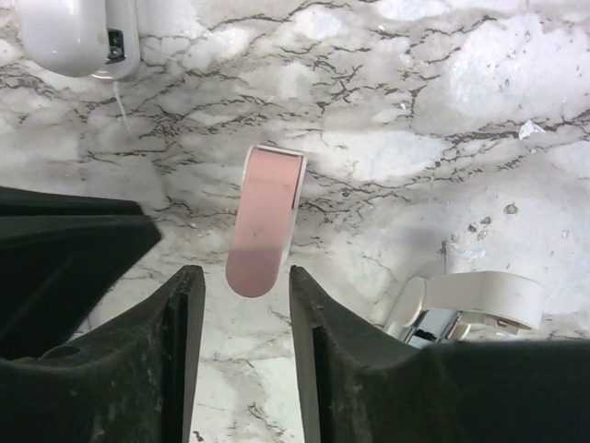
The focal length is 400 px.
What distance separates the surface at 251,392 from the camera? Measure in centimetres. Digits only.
24.5
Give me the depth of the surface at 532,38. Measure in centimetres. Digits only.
17.7
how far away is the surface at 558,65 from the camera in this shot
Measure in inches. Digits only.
7.1
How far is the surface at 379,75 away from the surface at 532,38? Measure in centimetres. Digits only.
6.4
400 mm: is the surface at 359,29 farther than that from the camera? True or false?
false
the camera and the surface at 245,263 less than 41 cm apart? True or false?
true
